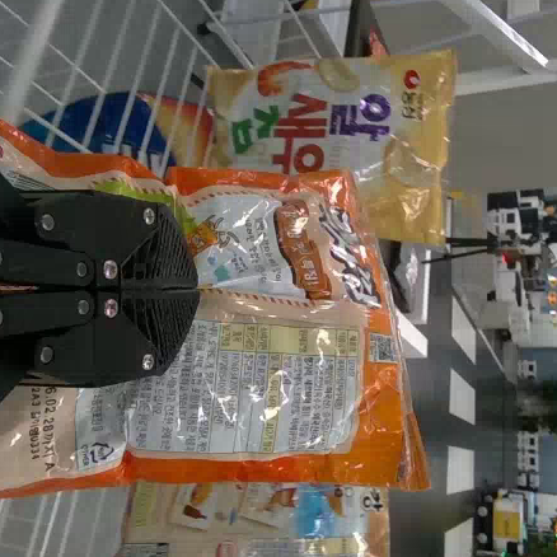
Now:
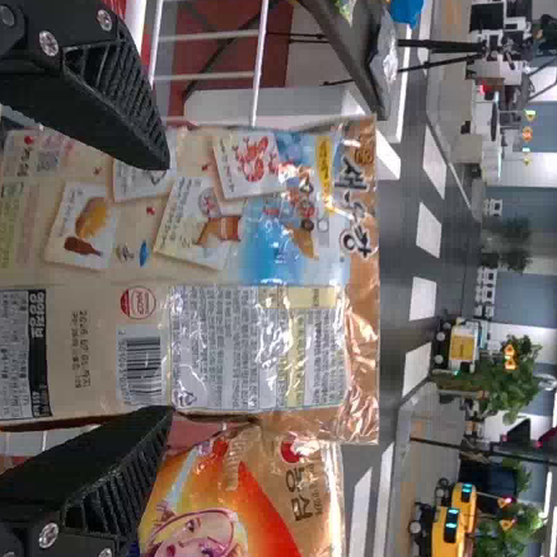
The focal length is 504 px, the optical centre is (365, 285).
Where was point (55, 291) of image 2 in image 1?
[174, 544]
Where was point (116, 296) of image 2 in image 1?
[213, 548]
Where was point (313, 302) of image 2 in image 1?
[342, 548]
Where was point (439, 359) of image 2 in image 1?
[482, 538]
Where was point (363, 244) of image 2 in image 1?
[376, 502]
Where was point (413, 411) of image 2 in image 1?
out of view
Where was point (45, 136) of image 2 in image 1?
[173, 433]
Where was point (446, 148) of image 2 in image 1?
[474, 315]
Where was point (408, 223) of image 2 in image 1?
[440, 391]
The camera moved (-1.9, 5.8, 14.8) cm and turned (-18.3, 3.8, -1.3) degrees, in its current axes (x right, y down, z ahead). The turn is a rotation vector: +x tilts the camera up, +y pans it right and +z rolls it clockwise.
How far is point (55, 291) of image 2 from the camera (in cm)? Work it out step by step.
Match in image 1: (174, 544)
Lens distortion: small
With the camera's turn undone = (174, 544) rotated by (18.3, -3.8, 1.3) degrees = (152, 364)
Shift in x = 152 - 55 = 97 px
Pixels from centre = 152 - 365 = -213 px
Depth = (focal length * move right - pixels from centre * move ahead) / shift = (504 * (-1.9) - (-213) * 14.8) / 97 = (-957.6 - (-3152.4)) / 97 = 2194.8 / 97 = 22.6 cm
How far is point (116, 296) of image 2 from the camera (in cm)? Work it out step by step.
Match in image 1: (213, 548)
Lens distortion: small
With the camera's turn undone = (213, 548) rotated by (18.3, -3.8, 1.3) degrees = (189, 367)
Shift in x = 189 - 116 = 73 px
Pixels from centre = 189 - 365 = -176 px
Depth = (focal length * move right - pixels from centre * move ahead) / shift = (504 * (-1.9) - (-176) * 14.8) / 73 = (-957.6 - (-2604.8)) / 73 = 1647.2 / 73 = 22.6 cm
